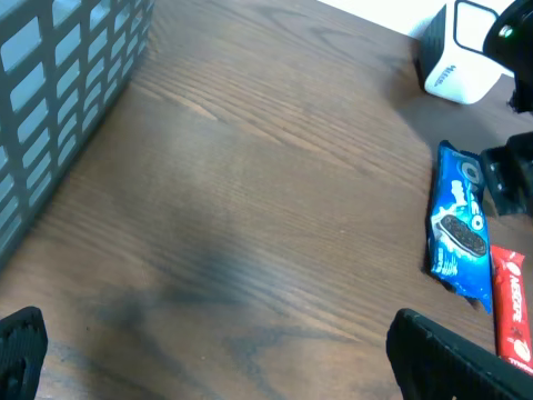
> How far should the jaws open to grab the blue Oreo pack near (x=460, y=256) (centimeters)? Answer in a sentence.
The real width of the blue Oreo pack near (x=460, y=256) is roughly 6.1 centimeters.
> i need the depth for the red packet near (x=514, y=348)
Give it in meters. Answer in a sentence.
The red packet near (x=514, y=348) sits 0.306 meters from the camera.
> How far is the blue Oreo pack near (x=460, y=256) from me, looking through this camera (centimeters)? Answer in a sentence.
The blue Oreo pack near (x=460, y=256) sits 33.3 centimeters from the camera.
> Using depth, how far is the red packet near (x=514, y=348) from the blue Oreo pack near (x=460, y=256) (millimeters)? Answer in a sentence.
The red packet near (x=514, y=348) and the blue Oreo pack near (x=460, y=256) sit about 85 millimeters from each other.
